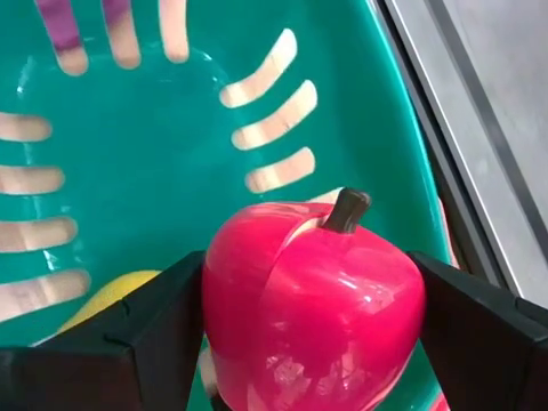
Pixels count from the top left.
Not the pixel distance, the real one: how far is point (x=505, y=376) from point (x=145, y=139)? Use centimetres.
19 cm
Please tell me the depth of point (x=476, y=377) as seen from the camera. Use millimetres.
73 mm
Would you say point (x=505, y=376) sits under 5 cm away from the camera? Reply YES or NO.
NO
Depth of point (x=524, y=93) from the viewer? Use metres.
1.55 m
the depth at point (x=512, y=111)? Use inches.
59 in
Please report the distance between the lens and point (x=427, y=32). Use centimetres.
145 cm
